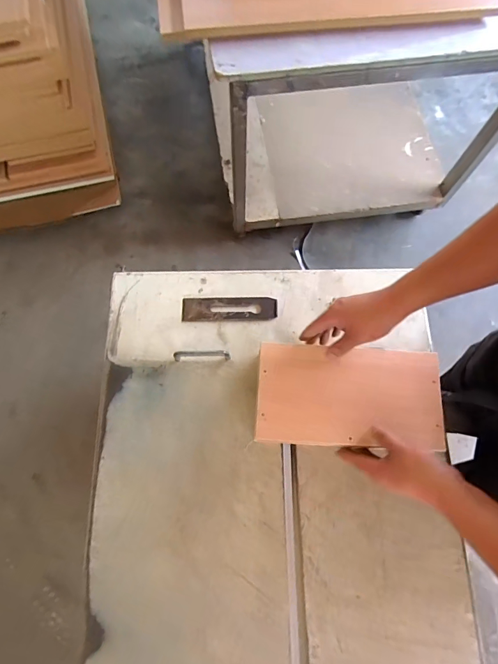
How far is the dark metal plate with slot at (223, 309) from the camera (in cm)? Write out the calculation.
Edges: (181, 310), (277, 308)
True span ≈ 16.9 cm
Span in the image = √((277 - 181)² + (310 - 308)²) = 96 px
Focal length ≈ 380 px
Distance = focal length · true span / span in the image = 380 · 16.9 / 96 = 66.9 cm
